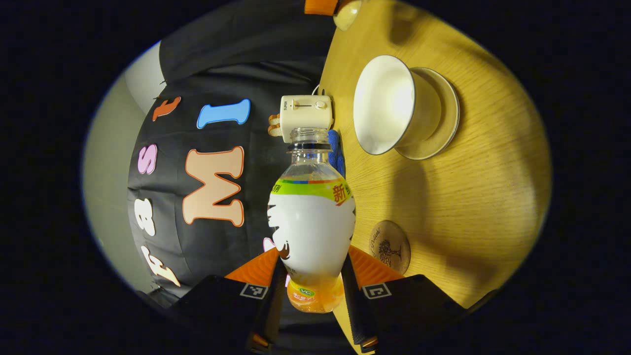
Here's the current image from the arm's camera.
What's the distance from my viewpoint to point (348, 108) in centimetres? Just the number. 40.7
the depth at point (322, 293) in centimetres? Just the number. 10.4
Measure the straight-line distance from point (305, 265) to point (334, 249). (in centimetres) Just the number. 2.5
